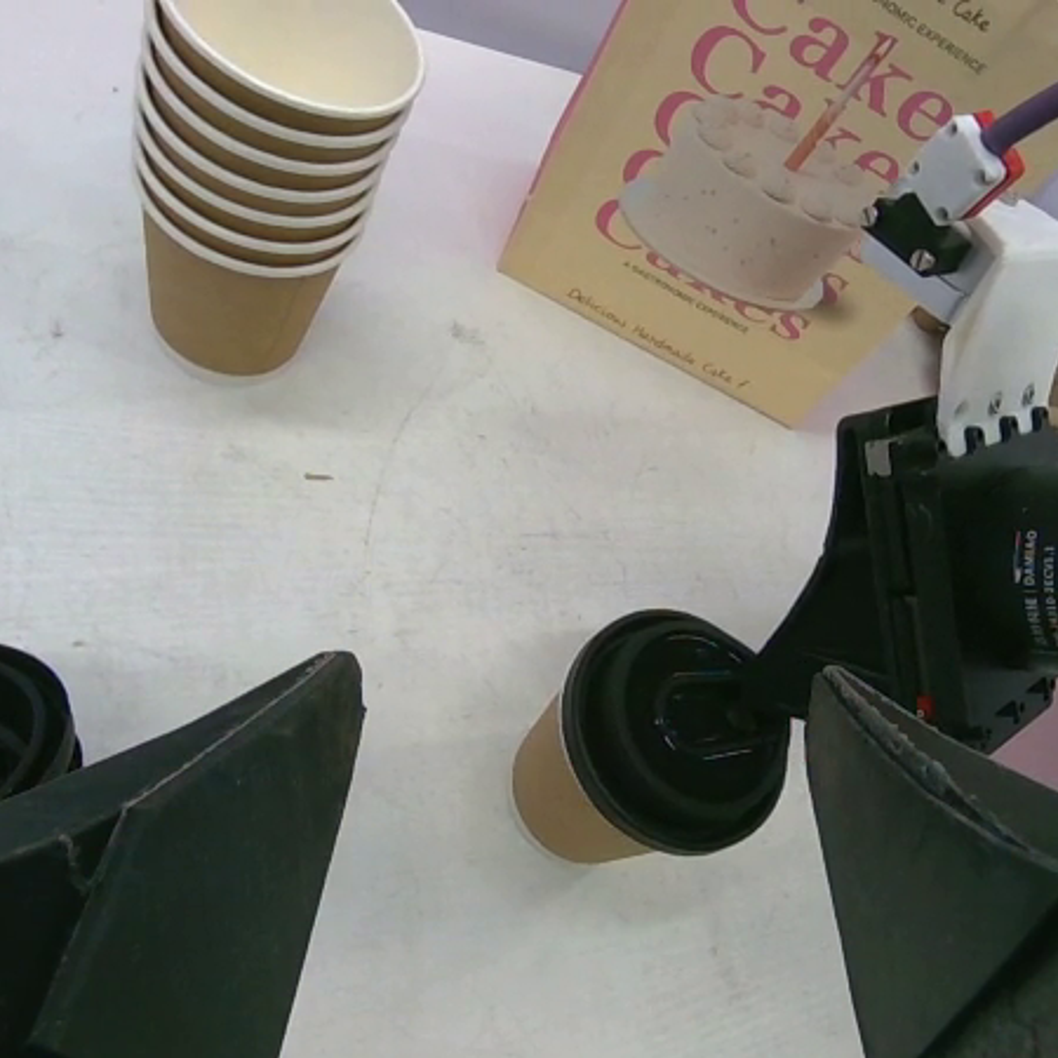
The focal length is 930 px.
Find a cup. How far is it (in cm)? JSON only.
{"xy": [650, 758], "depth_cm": 31.0}
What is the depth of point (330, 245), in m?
0.357
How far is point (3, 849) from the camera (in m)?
0.072
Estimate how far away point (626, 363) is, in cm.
55.3
